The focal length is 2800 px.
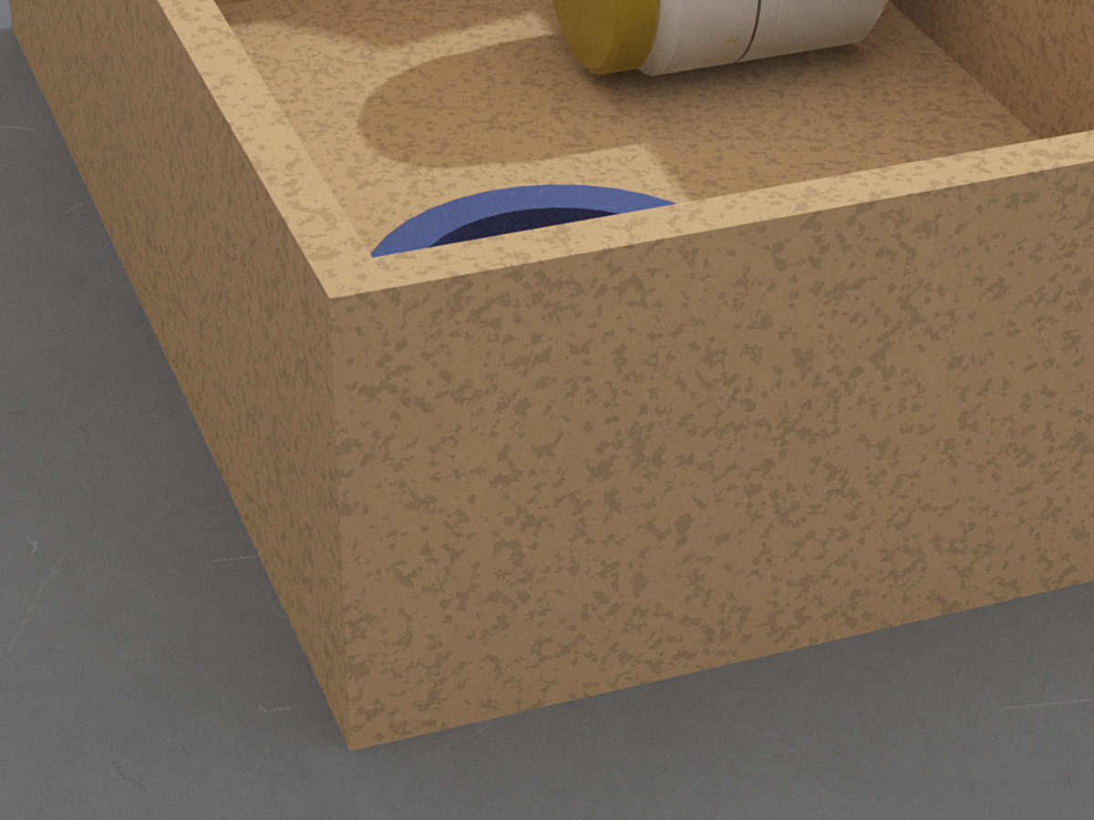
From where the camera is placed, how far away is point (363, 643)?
24.42 inches

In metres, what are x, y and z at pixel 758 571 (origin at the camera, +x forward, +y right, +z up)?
(0.650, 0.049, -0.038)

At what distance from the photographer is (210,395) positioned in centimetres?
72.1

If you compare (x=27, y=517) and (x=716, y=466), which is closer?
(x=716, y=466)

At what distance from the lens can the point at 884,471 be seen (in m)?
0.647

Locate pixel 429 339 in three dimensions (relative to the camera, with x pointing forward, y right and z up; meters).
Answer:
(0.583, -0.024, 0.015)

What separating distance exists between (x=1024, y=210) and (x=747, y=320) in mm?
68

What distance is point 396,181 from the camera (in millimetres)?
853

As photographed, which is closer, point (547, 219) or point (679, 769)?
point (679, 769)

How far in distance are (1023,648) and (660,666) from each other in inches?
3.47

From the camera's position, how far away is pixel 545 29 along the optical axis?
3.092 ft

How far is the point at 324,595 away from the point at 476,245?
0.095 m

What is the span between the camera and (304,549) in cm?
64.2

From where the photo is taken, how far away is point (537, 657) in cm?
64.0

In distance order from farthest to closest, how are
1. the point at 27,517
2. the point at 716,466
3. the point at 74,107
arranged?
the point at 74,107 > the point at 27,517 > the point at 716,466

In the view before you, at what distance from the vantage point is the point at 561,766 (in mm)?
631

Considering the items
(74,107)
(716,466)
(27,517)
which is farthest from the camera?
(74,107)

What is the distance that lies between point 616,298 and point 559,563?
2.68 inches

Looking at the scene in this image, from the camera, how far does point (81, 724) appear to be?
64.3 cm

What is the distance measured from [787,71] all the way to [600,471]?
33.1 cm

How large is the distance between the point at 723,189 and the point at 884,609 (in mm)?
214

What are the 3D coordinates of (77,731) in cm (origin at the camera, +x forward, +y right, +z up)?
(64.1, -10.8, -7.4)

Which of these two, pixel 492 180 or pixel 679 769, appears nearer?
pixel 679 769
